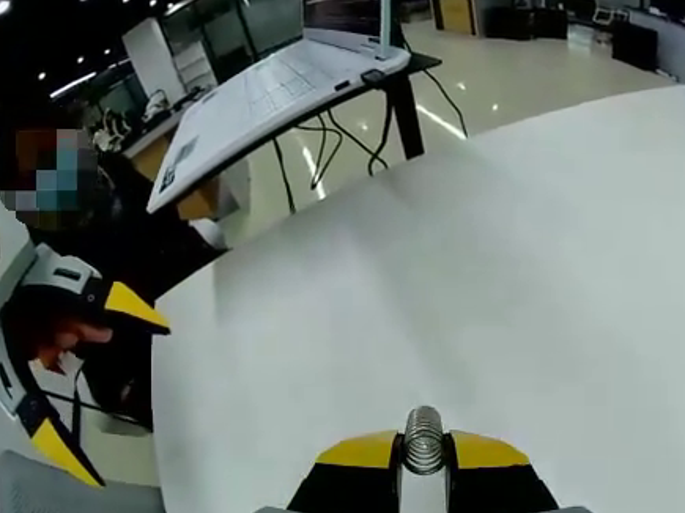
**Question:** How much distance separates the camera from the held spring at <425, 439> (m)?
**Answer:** approx. 0.104m

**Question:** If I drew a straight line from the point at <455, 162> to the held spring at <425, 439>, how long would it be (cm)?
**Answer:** approx. 34.2cm

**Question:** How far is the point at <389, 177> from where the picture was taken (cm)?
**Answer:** approx. 39.4cm

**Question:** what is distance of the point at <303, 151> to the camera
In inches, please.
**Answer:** approx. 94.6in

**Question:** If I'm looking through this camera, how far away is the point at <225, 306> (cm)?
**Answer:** approx. 33.9cm

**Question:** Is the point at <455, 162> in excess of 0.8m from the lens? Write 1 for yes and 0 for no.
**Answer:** 0

